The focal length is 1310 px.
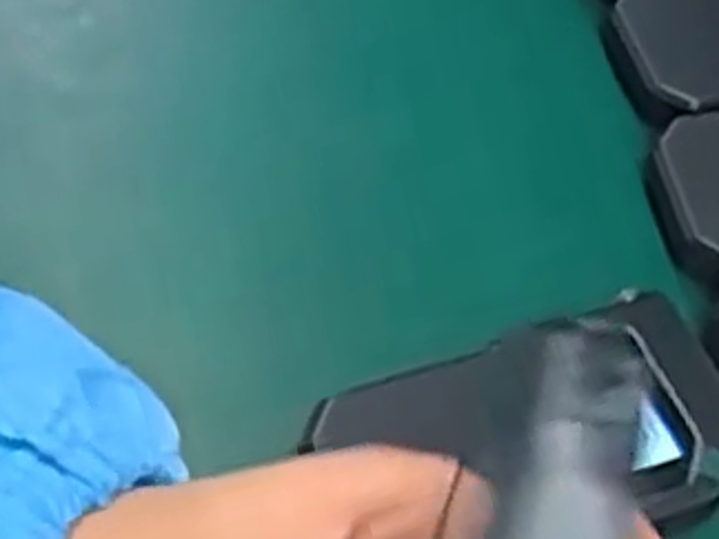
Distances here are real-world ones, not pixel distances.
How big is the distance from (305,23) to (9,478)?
218 mm

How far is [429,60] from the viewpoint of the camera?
0.430 meters

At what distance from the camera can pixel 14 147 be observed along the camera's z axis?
1.291ft

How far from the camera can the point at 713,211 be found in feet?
1.288

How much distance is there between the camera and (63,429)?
26.4 cm

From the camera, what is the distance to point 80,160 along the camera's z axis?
0.399 m

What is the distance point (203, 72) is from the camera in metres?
0.411

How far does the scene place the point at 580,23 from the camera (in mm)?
448

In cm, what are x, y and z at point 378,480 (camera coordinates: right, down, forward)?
(0.3, 3.9, 24.8)

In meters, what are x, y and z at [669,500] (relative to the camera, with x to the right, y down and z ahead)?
(0.077, 0.057, 0.345)

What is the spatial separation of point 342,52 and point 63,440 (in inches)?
7.92

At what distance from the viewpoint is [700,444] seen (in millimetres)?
348

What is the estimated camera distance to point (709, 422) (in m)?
0.357

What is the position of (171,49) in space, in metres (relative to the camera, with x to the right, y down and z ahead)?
(-0.060, -0.070, 0.411)
